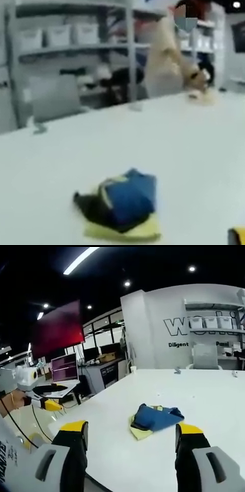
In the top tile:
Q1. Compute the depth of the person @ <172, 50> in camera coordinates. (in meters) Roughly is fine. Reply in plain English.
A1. It's 1.7 metres away.

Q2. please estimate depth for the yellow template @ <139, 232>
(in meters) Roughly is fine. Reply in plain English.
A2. 0.4 metres from the camera.

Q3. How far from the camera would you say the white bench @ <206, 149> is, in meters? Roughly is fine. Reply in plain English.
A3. Approximately 0.7 metres.

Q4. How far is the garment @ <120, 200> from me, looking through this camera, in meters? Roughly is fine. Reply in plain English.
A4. 0.4 metres or so.

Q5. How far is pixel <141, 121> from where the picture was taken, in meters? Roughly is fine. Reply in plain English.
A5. Roughly 1.1 metres from the viewpoint.

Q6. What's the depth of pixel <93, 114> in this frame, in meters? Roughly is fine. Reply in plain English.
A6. 1.3 metres.

